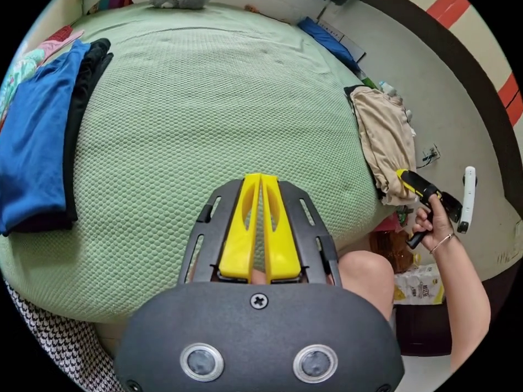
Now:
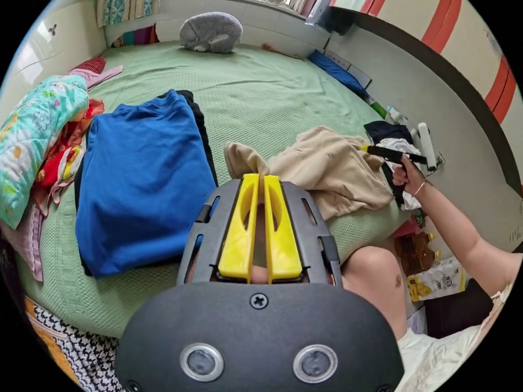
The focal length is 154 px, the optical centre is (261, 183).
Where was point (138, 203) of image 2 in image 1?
out of view
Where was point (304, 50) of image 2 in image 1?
[294, 16]
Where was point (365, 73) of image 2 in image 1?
[359, 45]
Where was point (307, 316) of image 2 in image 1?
on the gripper
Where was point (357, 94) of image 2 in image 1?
[347, 66]
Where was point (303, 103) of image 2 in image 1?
[262, 50]
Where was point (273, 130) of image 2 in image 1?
[195, 70]
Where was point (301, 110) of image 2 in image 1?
[255, 55]
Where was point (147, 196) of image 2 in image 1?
out of view
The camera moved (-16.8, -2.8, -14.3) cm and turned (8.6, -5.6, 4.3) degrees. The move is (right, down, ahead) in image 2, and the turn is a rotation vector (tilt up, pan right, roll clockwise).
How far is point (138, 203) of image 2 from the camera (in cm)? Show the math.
In image 1: out of view, so can't triangulate
Depth by eye ~ 17.5 cm
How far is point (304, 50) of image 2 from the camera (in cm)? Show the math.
In image 1: (294, 16)
Lens distortion: too large to triangulate
Depth by eye ~ 124.0 cm
